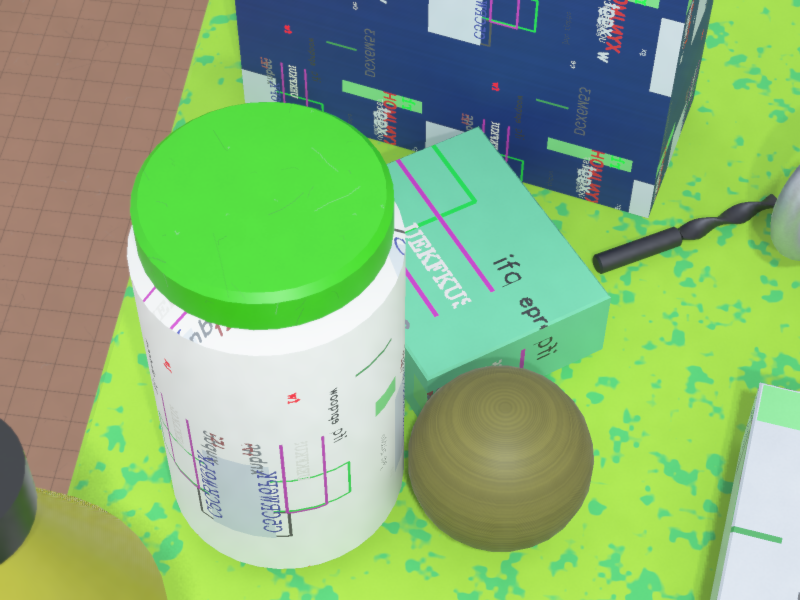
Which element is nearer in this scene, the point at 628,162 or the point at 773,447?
the point at 773,447

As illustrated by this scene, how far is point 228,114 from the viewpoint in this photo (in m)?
0.457

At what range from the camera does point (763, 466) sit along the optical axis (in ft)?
1.682

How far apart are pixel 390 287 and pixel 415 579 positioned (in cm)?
12.3

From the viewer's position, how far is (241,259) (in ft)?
1.404

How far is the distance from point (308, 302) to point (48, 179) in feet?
4.172

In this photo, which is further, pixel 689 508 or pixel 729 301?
pixel 729 301

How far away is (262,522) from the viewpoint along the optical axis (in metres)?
0.504

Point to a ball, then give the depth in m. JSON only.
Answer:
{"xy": [500, 458], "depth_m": 0.496}

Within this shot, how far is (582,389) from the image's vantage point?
57.3 cm

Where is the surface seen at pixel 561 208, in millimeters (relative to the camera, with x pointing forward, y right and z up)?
(620, 58, 33)

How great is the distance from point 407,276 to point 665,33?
114 millimetres

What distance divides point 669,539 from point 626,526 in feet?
0.046

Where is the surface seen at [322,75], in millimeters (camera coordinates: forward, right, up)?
(622, -28, 81)

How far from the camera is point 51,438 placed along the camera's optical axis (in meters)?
1.476

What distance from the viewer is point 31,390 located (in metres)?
1.506

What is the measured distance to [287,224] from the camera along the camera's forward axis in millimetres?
435
